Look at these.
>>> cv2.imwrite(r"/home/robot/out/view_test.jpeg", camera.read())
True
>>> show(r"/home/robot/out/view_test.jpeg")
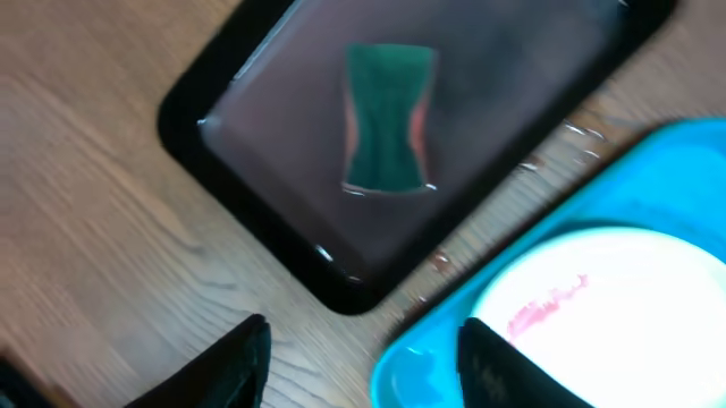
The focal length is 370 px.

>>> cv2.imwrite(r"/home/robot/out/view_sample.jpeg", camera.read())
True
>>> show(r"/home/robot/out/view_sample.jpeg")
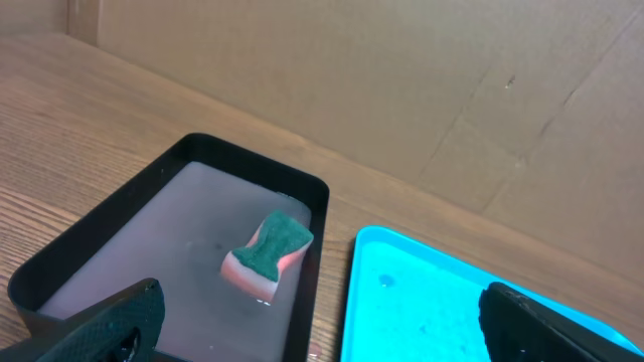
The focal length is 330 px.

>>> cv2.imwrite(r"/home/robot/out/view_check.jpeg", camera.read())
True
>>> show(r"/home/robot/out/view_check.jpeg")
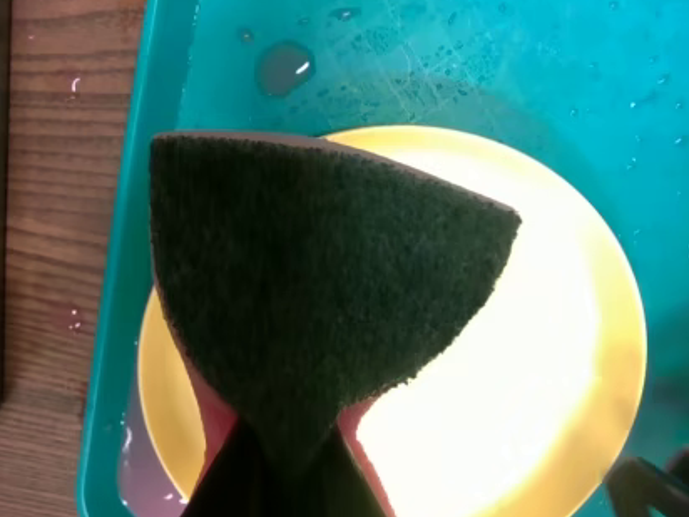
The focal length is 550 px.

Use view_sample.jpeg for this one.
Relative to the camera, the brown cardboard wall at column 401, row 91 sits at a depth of 56.5 cm.
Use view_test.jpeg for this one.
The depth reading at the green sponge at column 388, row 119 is 22.7 cm.
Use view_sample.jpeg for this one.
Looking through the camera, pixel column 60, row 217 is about 28.1 cm away.
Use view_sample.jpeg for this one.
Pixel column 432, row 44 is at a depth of 52.7 cm.
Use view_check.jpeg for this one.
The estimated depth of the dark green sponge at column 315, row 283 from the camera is 7.6 cm.
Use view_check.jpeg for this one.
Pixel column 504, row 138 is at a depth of 20.9 cm.
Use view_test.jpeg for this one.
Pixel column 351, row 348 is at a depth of 27.7 cm.
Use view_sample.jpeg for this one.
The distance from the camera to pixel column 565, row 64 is 51.3 cm.
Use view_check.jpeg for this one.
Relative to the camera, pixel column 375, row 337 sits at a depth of 7.8 cm.
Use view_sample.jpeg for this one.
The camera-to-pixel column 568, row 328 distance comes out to 6.7 cm.
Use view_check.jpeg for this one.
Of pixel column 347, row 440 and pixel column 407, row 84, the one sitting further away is pixel column 407, row 84.
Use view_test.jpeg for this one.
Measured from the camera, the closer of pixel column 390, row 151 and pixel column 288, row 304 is pixel column 390, row 151.
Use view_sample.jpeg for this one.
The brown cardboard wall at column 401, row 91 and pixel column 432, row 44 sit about 8.5 cm from each other.
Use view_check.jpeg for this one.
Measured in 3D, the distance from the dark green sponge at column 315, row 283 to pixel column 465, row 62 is 15.3 cm.
